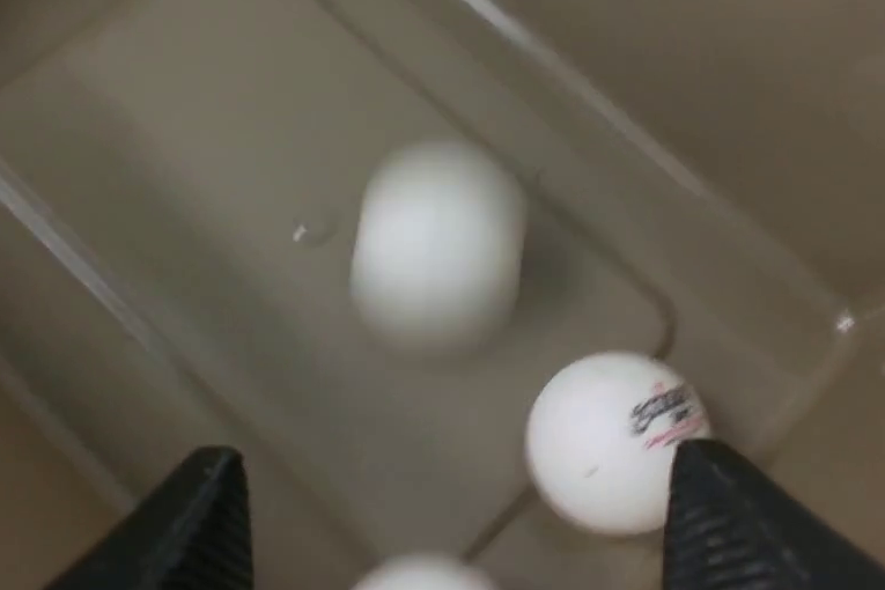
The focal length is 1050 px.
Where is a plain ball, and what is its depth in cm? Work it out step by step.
Pixel: (442, 218)
Endpoints: (357, 236), (521, 258)
Size in the image = √((521 - 357)² + (258 - 236)²) = 165 px
Physical size ≈ 3.9 cm
Distance = focal length × physical size / size in the image = 1050 × 3.9 / 165 = 24.8 cm
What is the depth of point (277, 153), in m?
0.278
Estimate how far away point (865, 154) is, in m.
0.233
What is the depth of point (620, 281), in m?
0.270
